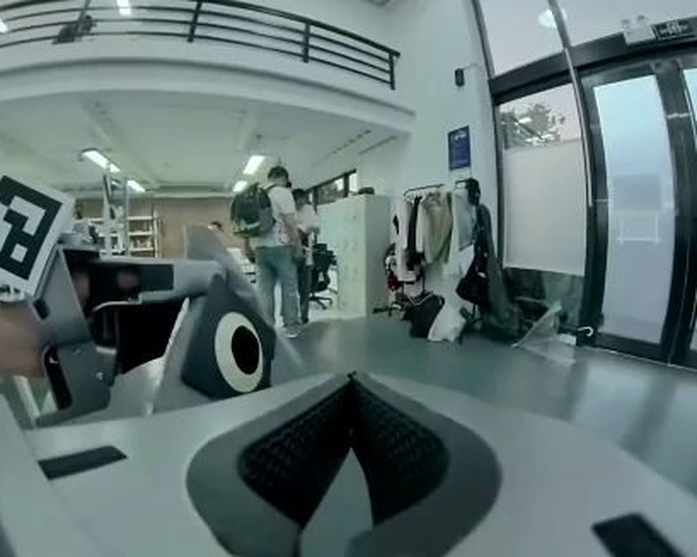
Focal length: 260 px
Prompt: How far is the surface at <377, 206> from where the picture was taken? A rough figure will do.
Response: ~351 cm

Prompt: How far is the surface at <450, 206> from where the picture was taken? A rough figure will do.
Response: ~225 cm

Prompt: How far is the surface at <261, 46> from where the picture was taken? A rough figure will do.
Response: ~212 cm

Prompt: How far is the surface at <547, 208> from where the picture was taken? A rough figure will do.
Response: ~212 cm

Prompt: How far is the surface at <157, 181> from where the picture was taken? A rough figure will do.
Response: ~505 cm

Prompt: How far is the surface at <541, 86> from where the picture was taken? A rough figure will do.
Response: ~180 cm

